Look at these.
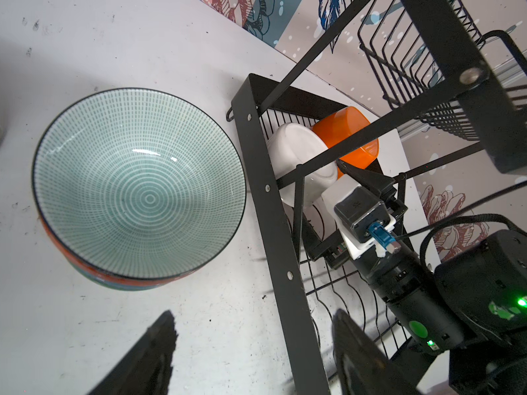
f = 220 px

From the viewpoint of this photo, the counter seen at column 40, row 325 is 16.4 centimetres away.
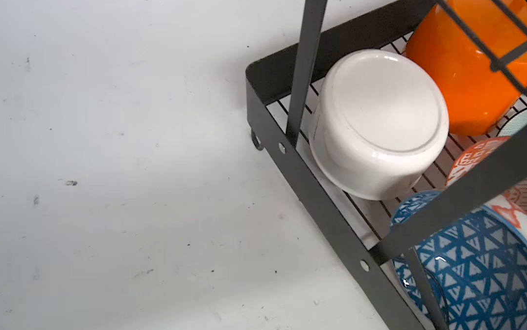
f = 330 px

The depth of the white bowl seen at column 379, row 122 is 22.7 centimetres.
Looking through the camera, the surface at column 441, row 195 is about 11.9 centimetres away.
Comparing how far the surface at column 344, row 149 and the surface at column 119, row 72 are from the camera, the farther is the surface at column 119, row 72.
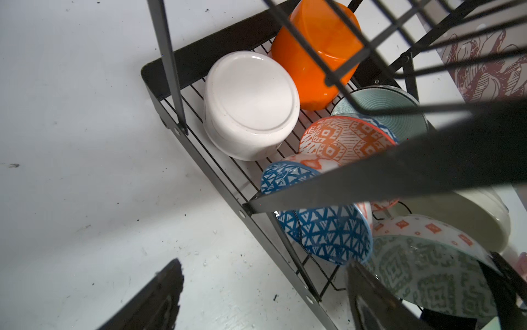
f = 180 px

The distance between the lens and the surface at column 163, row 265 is 19.2 centimetres.
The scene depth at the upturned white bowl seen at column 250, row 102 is 18.3 centimetres.
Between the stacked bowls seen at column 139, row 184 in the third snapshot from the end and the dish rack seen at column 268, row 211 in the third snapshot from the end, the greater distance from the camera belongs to the dish rack.
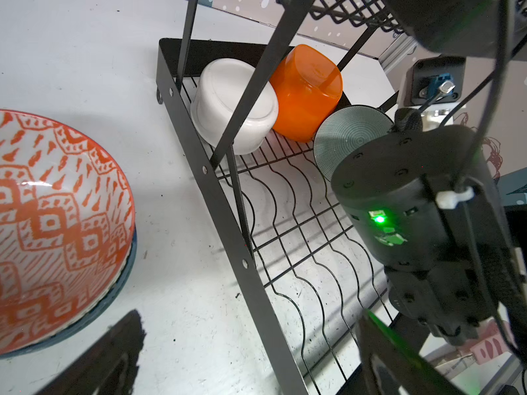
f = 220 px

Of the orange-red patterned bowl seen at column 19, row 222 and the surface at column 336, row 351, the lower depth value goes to the orange-red patterned bowl seen at column 19, row 222.
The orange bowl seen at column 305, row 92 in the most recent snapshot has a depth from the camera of 28.7 centimetres.
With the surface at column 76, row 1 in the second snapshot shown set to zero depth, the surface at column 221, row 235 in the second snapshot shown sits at -9.6 centimetres.
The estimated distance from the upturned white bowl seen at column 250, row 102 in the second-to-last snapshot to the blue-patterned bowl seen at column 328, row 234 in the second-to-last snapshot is 15.9 centimetres.
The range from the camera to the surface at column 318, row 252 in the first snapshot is 26.1 centimetres.
